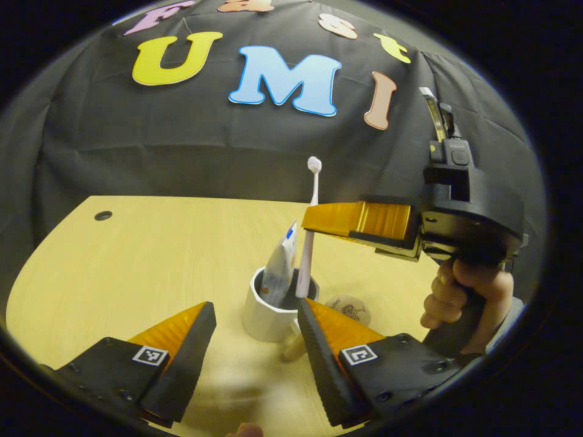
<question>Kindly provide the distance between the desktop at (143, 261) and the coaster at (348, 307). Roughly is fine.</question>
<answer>~423mm</answer>
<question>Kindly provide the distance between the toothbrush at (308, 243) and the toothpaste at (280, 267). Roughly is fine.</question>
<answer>~46mm</answer>
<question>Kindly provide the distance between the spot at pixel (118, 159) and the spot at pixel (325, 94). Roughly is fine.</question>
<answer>~796mm</answer>
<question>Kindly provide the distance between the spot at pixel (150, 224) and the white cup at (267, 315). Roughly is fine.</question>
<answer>~417mm</answer>
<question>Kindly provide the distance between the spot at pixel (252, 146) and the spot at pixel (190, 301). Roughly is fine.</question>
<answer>~556mm</answer>
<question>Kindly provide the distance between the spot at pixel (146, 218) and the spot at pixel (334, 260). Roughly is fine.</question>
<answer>~526mm</answer>
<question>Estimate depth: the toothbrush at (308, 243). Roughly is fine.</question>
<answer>~174mm</answer>
